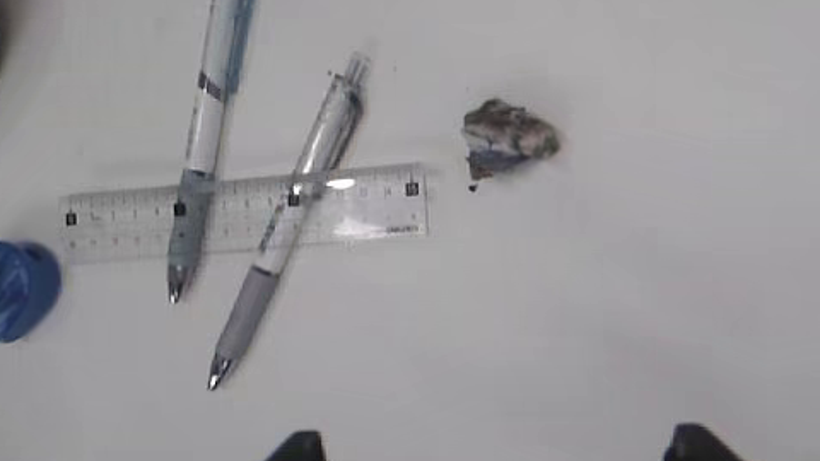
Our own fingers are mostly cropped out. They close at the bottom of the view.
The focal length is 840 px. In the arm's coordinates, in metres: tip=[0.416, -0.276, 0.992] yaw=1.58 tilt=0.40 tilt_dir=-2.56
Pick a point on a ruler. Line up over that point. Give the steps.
Ruler: pixel (374, 202)
Going straight down, the gripper lands at: (599, 295)
Gap right in the image ≈ -0.088 m
Gap up in the image ≈ 0.037 m
Image right, in the arm's axes = (cos(yaw), sin(yaw)) = (cos(1.58), sin(1.58)) = (-0.009, 1.000)
Image up, in the arm's axes = (-sin(yaw), cos(yaw)) = (-1.000, -0.009)
Move = gap right * image right + gap up * image up = -0.088 * (-0.009, 1.000) + 0.037 * (-1.000, -0.009) = (-0.036, -0.088) m
New position = tip + move = (0.416, -0.276) + (-0.036, -0.088) = (0.380, -0.364) m
Distance to move = sqrt((-0.036)^2 + (-0.088)^2) = 0.095 m
Lined up before moving (within 0.02 m)? 0.095 >= 0.02, so no
